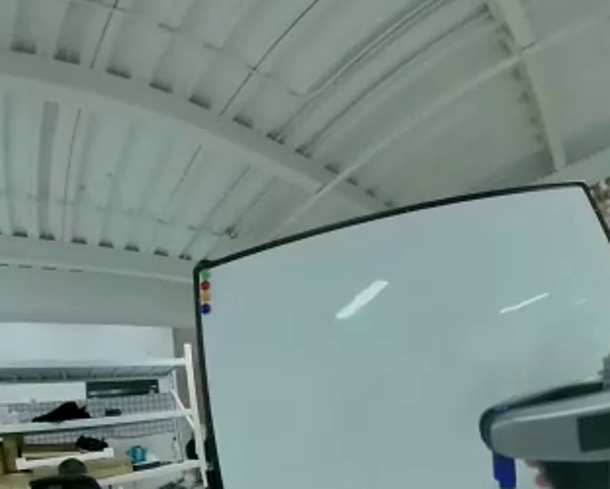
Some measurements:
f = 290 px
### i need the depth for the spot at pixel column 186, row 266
Roughly 2837 millimeters.

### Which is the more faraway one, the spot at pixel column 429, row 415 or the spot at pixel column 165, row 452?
I think the spot at pixel column 165, row 452.

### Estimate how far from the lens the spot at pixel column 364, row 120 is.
Maybe 1879 millimeters.

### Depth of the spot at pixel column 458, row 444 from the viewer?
470 millimeters or so.

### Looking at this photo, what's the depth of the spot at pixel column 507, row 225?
Roughly 668 millimeters.

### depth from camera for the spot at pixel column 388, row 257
Close to 712 millimeters.

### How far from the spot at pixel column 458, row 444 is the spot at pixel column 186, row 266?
Best guess: 2789 millimeters.

